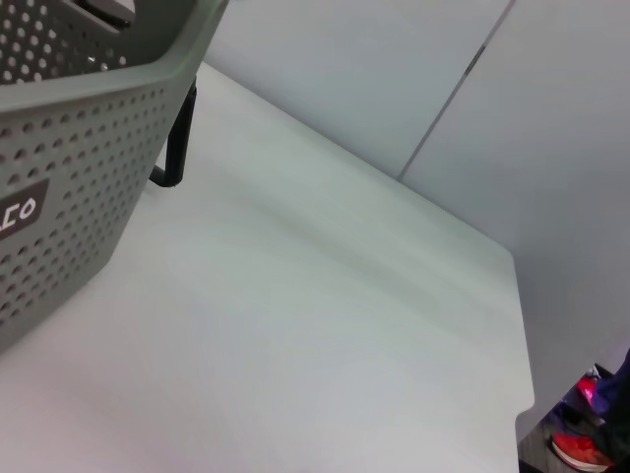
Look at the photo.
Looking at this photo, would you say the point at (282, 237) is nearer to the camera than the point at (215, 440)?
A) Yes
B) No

B

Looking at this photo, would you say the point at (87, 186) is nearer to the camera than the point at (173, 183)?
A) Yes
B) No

A

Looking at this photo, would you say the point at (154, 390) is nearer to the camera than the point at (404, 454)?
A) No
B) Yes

B

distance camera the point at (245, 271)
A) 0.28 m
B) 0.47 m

B

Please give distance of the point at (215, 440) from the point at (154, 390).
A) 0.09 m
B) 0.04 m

B

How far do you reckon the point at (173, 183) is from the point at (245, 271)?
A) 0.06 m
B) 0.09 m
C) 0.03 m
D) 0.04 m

B

